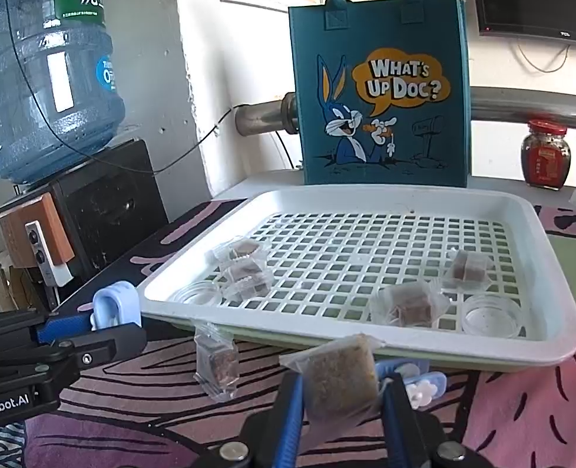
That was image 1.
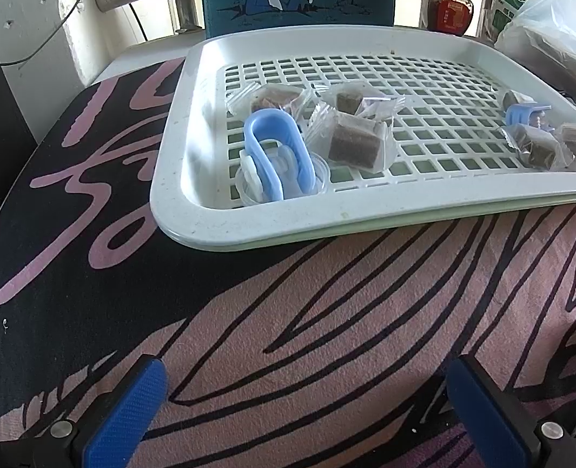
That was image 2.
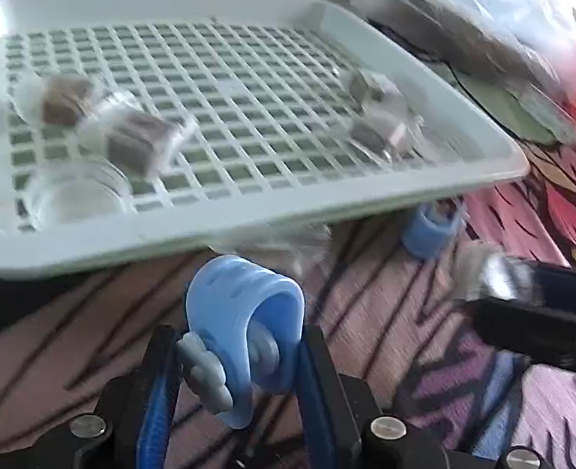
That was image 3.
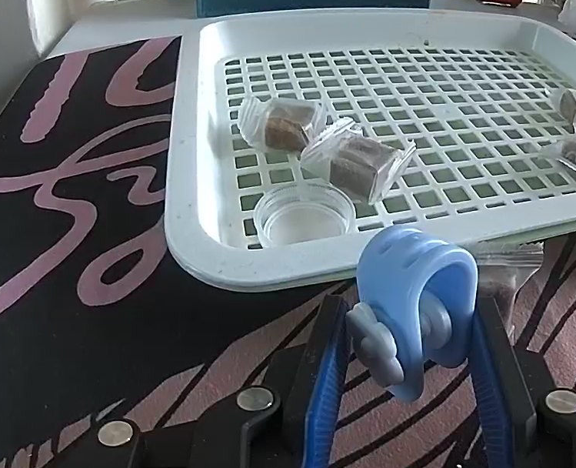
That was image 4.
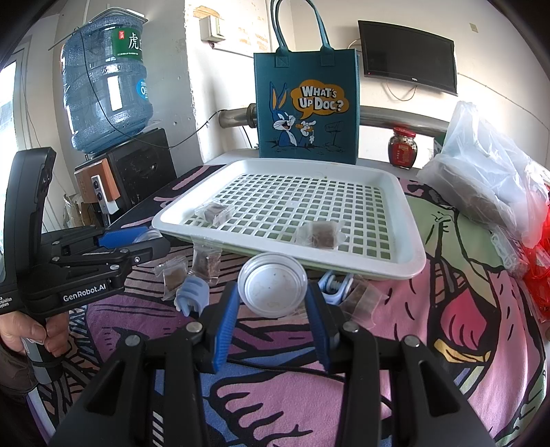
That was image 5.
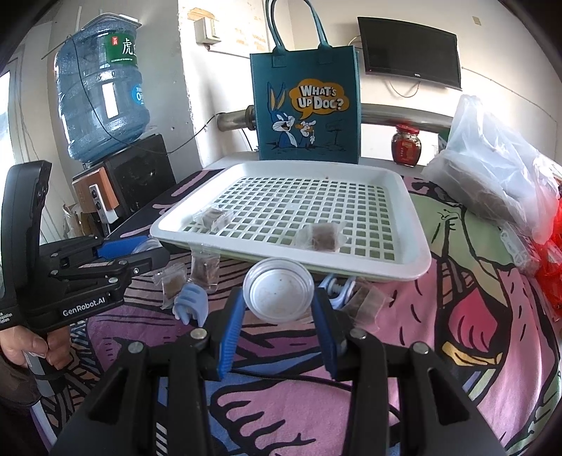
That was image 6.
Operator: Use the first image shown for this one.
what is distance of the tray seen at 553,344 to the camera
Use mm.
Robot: approx. 141 mm
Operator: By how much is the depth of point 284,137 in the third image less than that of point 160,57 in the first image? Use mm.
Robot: 320 mm
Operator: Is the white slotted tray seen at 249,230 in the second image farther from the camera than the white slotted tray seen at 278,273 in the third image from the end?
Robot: no
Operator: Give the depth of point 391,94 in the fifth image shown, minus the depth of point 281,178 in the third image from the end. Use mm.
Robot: 867 mm
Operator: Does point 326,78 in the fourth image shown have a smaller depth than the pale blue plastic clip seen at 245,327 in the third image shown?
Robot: no
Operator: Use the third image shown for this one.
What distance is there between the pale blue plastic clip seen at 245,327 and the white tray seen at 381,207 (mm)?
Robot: approx. 103 mm
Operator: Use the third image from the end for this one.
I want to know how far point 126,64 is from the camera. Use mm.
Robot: approx. 343 mm
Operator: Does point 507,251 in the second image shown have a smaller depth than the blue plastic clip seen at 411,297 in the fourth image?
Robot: no
